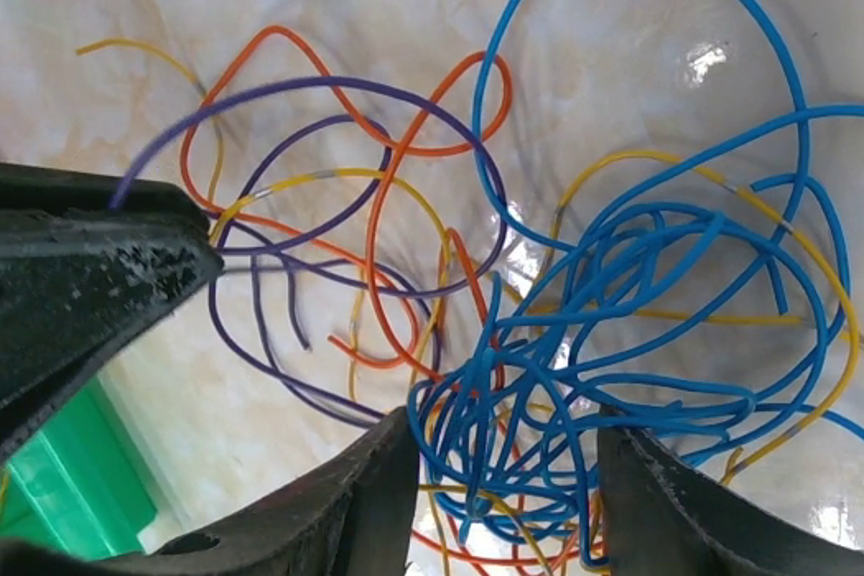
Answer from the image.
### Is the separation between the green plastic bin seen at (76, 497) and the tool tip below 6.2 inches?
No.

